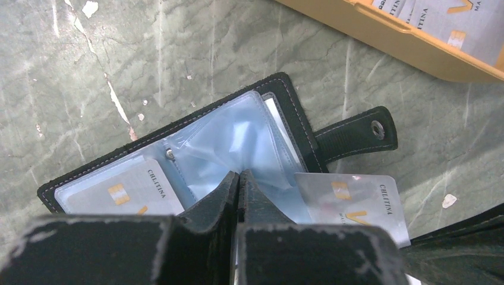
Query: A hand reaching in from which edge of the photo is less likely to knock the white VIP card at pixel [347, 199], right or left?
Result: Left.
Query: Suppose a fan blew on the card holder at pixel [158, 157] from the side that faces the centre of the picture. Which way would it get pushed, right or left?
Result: Left.
